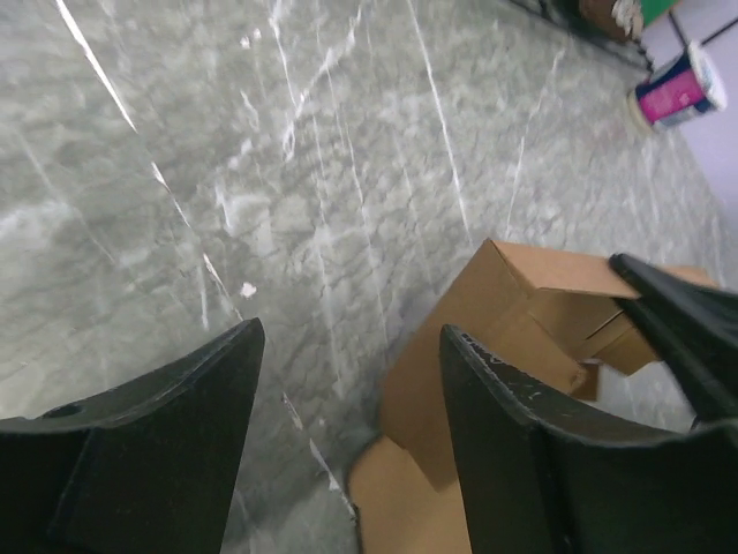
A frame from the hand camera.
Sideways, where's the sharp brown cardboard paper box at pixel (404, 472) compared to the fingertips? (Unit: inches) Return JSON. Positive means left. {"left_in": -0.8}
